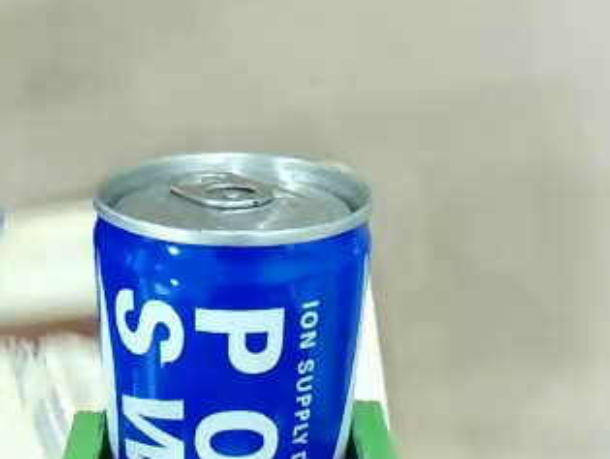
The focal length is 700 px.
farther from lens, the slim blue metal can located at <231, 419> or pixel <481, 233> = pixel <481, 233>
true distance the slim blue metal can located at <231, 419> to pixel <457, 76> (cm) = 34.7
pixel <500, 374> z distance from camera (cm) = 48.4
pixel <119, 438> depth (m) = 0.123
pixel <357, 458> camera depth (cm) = 13.1
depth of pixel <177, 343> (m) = 0.109
